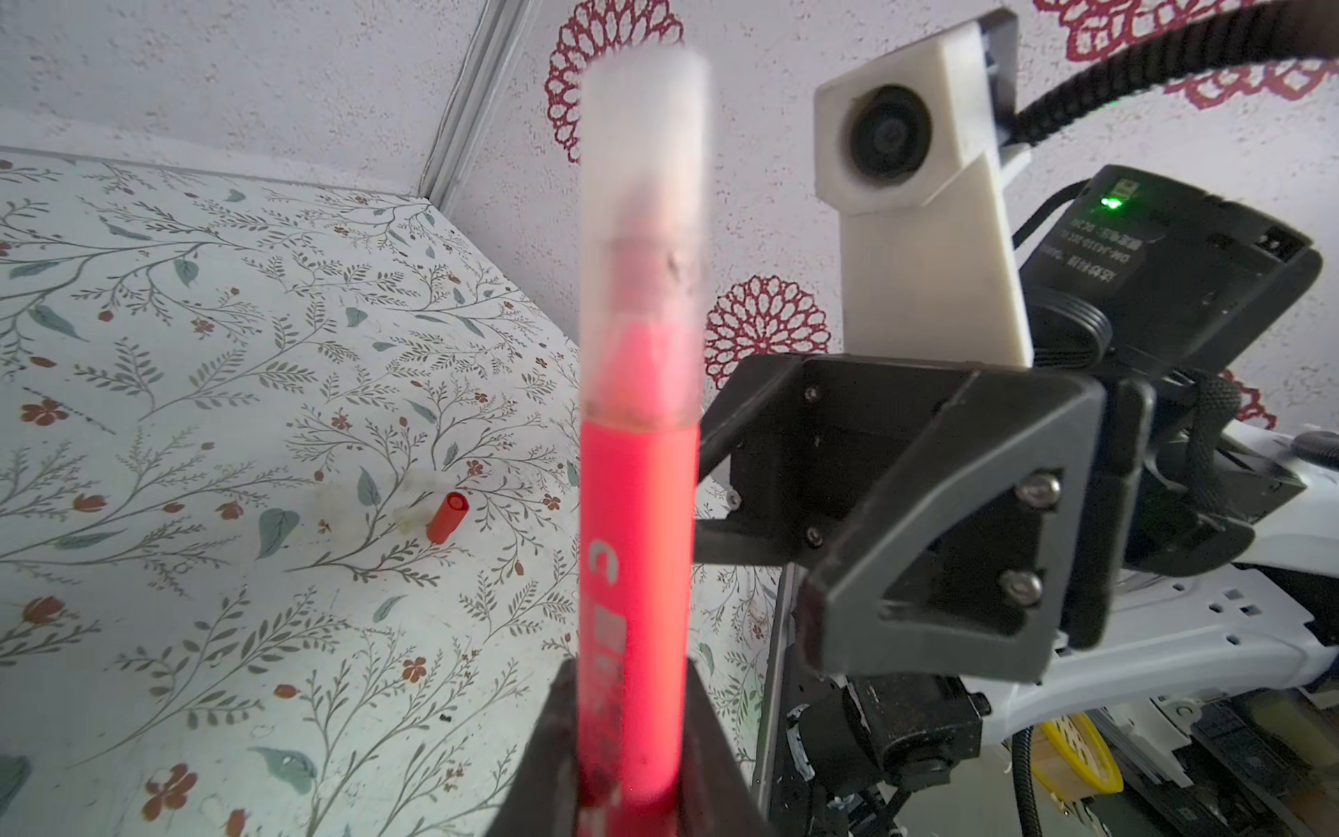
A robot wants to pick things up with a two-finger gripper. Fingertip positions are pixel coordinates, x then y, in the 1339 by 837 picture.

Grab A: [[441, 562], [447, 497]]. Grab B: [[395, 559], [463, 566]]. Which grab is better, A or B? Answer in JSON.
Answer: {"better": "A", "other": "misses"}

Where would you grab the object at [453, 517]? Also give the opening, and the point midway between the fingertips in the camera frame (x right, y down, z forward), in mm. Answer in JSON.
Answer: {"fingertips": [[416, 513], [464, 541]], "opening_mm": 38, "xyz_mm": [-137, 78, 340]}

